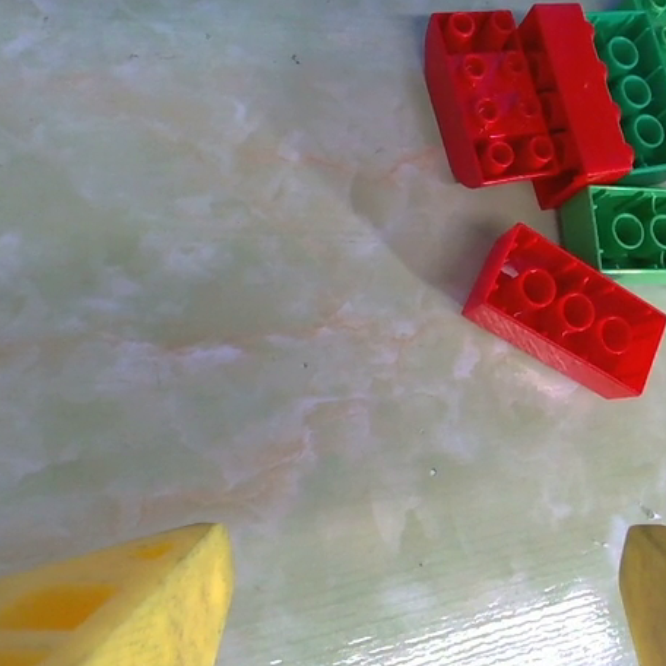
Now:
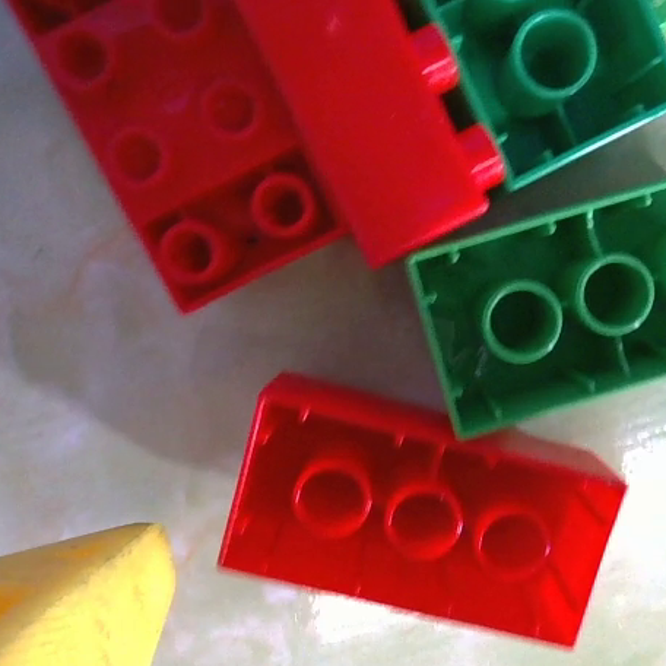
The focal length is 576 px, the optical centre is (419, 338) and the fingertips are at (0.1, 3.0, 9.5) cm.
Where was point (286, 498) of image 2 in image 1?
[516, 281]
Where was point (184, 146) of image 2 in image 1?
[508, 113]
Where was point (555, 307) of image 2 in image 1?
[641, 229]
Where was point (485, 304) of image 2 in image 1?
[613, 218]
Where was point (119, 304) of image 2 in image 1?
[413, 187]
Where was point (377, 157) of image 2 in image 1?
[597, 135]
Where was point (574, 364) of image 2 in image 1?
[645, 258]
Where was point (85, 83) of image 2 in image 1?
[474, 76]
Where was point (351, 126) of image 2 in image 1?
[589, 121]
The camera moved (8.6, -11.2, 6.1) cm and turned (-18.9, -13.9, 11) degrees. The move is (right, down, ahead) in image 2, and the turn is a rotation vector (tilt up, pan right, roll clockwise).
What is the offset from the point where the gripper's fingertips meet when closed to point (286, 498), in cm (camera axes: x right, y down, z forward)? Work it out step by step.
Same point in image 1: (516, 281)
Lens distortion: small
With the camera's turn undone = (516, 281) rotated by (18.9, 13.9, -11) degrees = (652, 25)
Parallax in y = 25 − 498 = -473 px
Pixels from centre = 25 − 338 = -313 px
Depth = (focal length × move down − pixels from centre × move ahead) ÷ parallax = (576 × (-11.2) − (-313) × 6.1) ÷ (-473) = (-6451.2 − (-1909.3)) ÷ (-473) = -4541.9 ÷ (-473) = 9.6 cm
Right of the camera = (x − centre x) × depth ÷ focal length = (286 − 419) × 9.6 ÷ 576 = -2.2 cm
Down from the camera = (y − centre y) × depth ÷ focal length = (498 − 338) × 9.6 ÷ 576 = 2.7 cm
From the fingertips = (right, down, depth) − fingertips = (-2.2, 2.7, 9.6) − (0.1, 3.0, 9.5) = (-2.3, -0.3, 0.1) cm
Would closing now pinch that exact spot? maybe
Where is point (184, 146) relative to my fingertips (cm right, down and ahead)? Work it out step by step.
Same point in image 1: (508, 113)
Lens distortion: small
With the camera's turn undone = (508, 113) rotated by (18.9, 13.9, -11) degrees = (618, -212)
Parallax in x = 618 − 184 = 434 px
Pixels from centre = 618 − 419 = 199 px
Depth = (focal length × move right − pixels from centre × move ahead) ÷ parallax = (576 × 8.6 − 199 × 6.1) ÷ 434 = (4953.6 − 1213.9) ÷ 434 = 3739.7 ÷ 434 = 8.6 cm
Right of the camera = (x − centre x) × depth ÷ focal length = (184 − 419) × 8.6 ÷ 576 = -3.5 cm
Down from the camera = (y − centre y) × depth ÷ focal length = (146 − 338) × 8.6 ÷ 576 = -2.9 cm
From the fingertips = (right, down, depth) − fingertips = (-3.5, -2.9, 8.6) − (0.1, 3.0, 9.5) = (-3.6, -5.9, -0.9) cm
Would closing now pinch that exact spot? no
